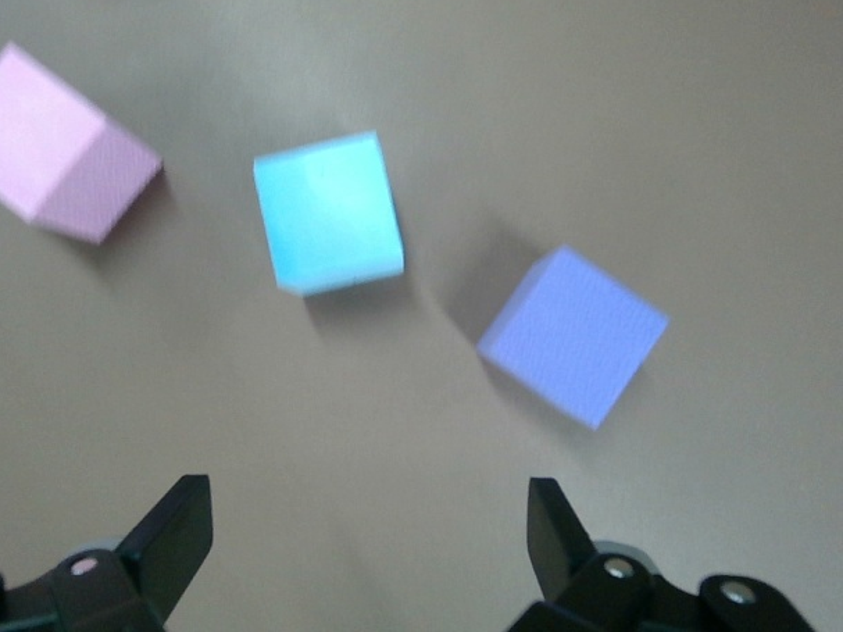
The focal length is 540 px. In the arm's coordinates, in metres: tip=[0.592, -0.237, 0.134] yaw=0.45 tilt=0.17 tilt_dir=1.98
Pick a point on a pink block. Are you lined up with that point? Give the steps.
Pink block: at (53, 140)
Going straight down, the gripper lands at: (384, 434)
Error right in the picture ≈ -0.154 m
Error up in the picture ≈ 0.150 m
Picture right, in the arm's axes = (cos(yaw), sin(yaw)) = (cos(0.45), sin(0.45)) = (0.900, 0.435)
Picture up, in the arm's axes = (-sin(yaw), cos(yaw)) = (-0.435, 0.900)
Move = error right × picture right + error up × picture up = -0.154 × (0.900, 0.435) + 0.150 × (-0.435, 0.900) = (-0.204, 0.068) m
Goal = tip + move = (0.592, -0.237) + (-0.204, 0.068) = (0.388, -0.169) m
Distance to move = √((-0.204)² + 0.068²) = 0.215 m
Lined up (within 0.02 m)? 0.215 ≥ 0.02, so no
